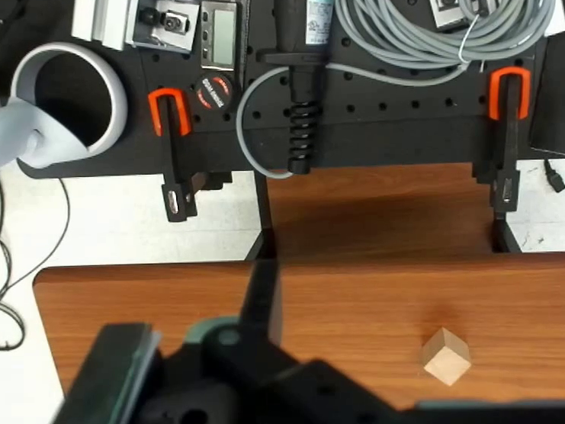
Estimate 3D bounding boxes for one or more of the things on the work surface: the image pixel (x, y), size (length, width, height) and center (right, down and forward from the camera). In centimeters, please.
1. wooden cube: [445, 356], [3.5, 3.3, 3.0], [13.8, 12.1, 46.3] cm

